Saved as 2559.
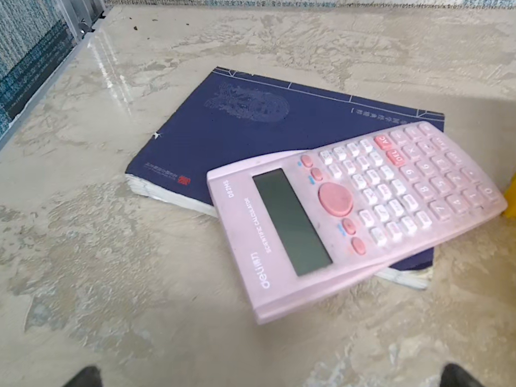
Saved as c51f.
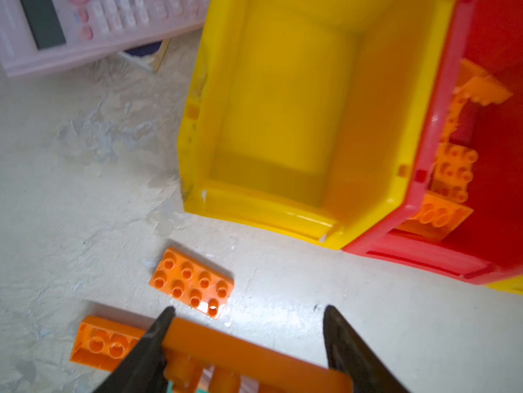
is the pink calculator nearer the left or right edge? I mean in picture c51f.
Left.
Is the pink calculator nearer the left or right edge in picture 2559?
Right.
